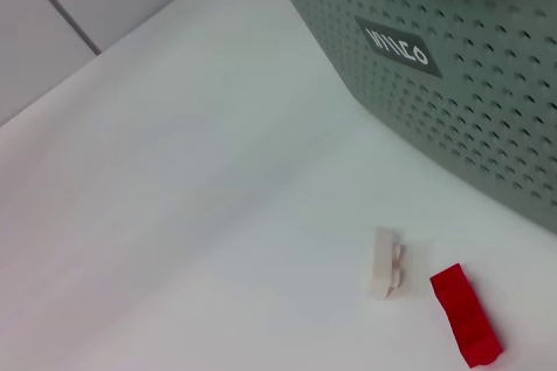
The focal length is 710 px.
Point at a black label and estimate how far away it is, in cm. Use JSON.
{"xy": [399, 47], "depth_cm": 30.2}
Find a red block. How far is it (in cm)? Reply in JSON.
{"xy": [480, 347], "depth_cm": 28.3}
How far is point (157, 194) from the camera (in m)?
0.503
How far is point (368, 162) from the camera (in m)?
0.419
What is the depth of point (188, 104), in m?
0.583
